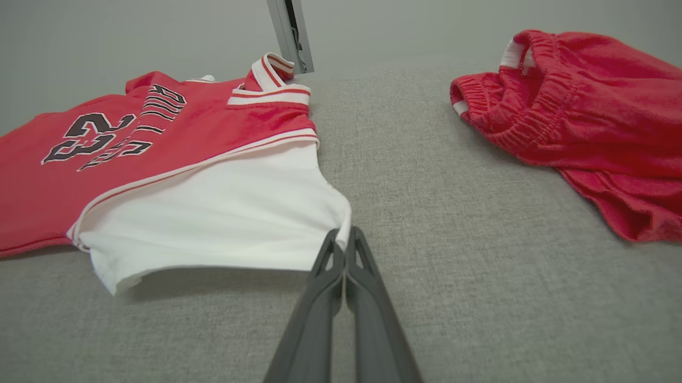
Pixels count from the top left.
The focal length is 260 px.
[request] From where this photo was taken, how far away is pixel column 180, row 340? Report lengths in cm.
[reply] Its depth is about 12.1 centimetres.
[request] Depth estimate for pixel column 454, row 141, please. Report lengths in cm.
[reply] Close to 19.0 centimetres.
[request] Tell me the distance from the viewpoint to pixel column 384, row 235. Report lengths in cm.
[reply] Somewhere near 14.4 centimetres.
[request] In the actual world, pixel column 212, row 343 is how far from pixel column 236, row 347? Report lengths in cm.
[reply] About 1.2 centimetres.
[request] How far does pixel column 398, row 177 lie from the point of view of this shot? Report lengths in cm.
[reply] It's about 17.1 centimetres away.
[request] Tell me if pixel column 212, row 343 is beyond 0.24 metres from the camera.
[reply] no
